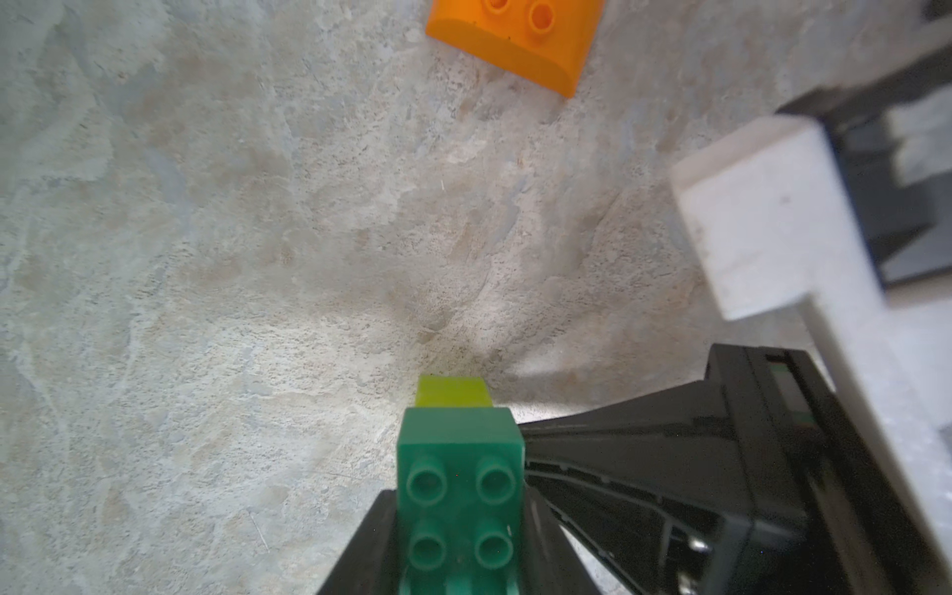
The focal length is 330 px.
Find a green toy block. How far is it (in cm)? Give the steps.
Pixel: (461, 447)
Endpoints: (397, 501), (521, 501)
Size in the image = 521 - 397 = 124 px
True size ≈ 3.0 cm
Depth = focal length * true size / size in the image = 330 * 3.0 / 124 = 8.0 cm
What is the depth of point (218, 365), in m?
0.15
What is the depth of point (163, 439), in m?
0.15
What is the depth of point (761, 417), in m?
0.09
